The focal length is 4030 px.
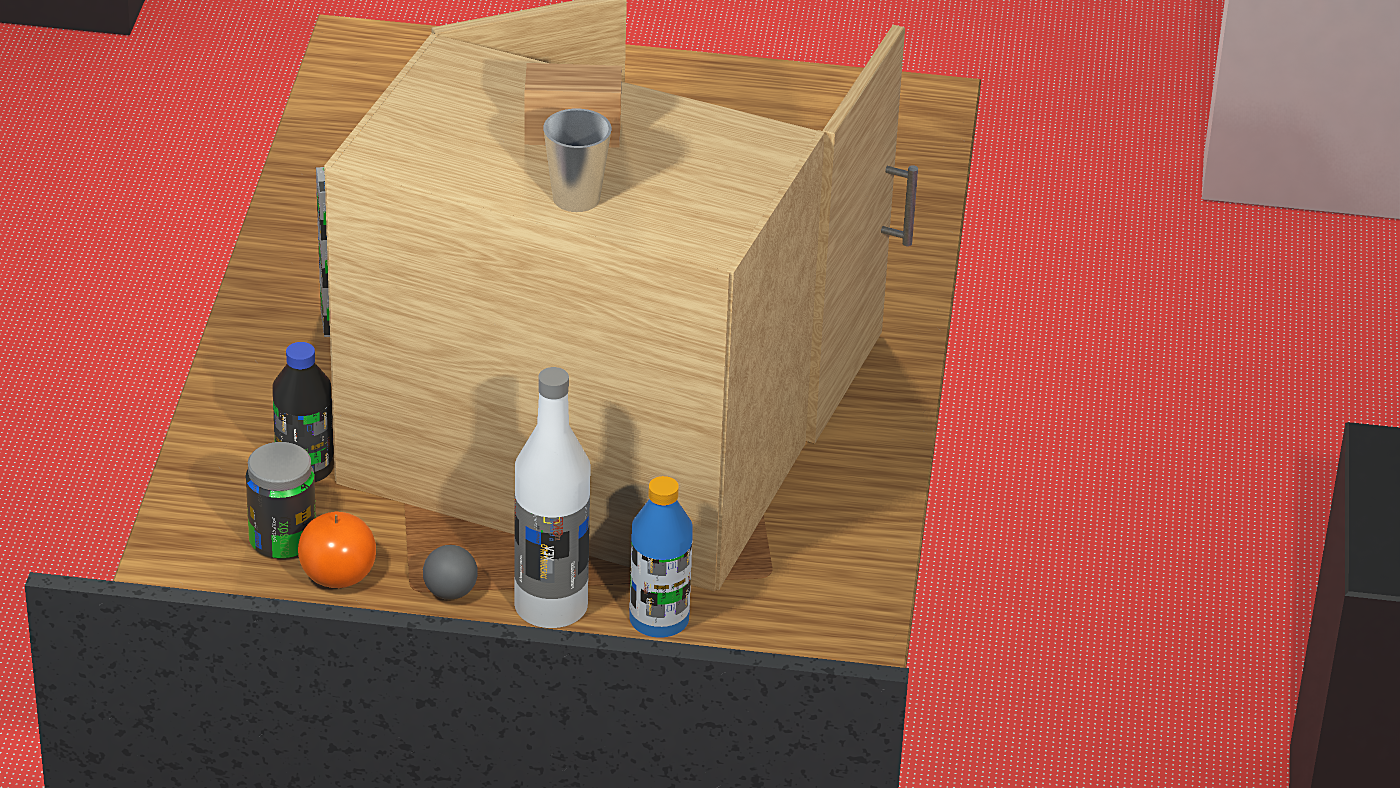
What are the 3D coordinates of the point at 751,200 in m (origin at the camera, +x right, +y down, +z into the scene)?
(0.051, -0.193, 4.024)

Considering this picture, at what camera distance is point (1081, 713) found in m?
5.253

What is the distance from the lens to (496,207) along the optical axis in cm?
400.1

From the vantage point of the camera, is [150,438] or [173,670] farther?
[150,438]

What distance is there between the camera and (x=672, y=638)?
4132 mm

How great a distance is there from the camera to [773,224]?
4023 mm

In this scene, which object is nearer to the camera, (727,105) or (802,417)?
(802,417)

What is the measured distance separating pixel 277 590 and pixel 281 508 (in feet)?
0.283

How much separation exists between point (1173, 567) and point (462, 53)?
166.4 centimetres

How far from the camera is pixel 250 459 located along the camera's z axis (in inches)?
163.92

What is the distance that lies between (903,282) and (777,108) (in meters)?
0.368

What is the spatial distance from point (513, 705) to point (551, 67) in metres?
0.666

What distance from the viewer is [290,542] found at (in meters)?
4.189

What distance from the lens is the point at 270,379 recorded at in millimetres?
4439

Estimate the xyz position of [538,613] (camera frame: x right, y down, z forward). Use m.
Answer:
(-0.166, 0.225, 4.127)

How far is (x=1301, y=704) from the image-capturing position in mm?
5093

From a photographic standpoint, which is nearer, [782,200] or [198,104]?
[782,200]

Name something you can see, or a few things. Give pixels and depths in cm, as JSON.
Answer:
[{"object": "bottle", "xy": [305, 408], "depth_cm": 423.9}]
